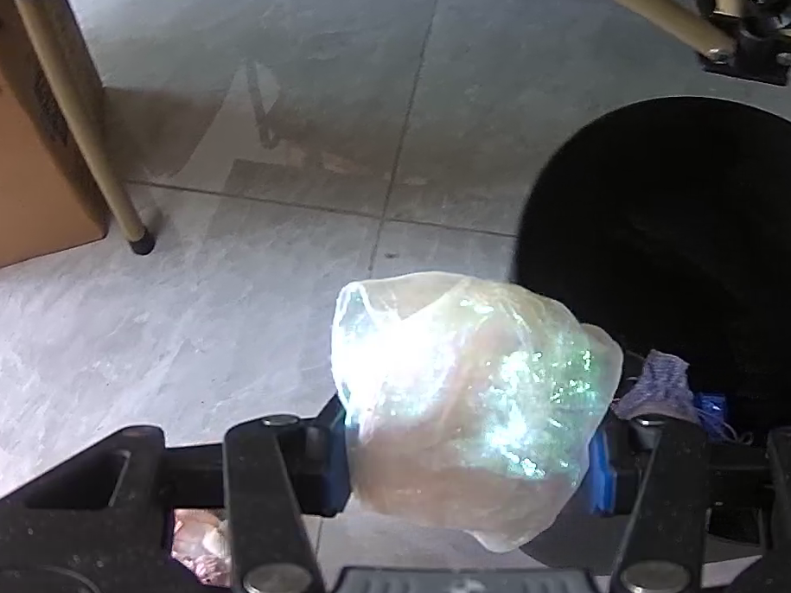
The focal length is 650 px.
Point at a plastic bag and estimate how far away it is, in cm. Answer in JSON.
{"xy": [475, 395], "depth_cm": 11.5}
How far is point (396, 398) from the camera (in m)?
0.115
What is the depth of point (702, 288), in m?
0.420
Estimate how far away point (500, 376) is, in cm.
11.7
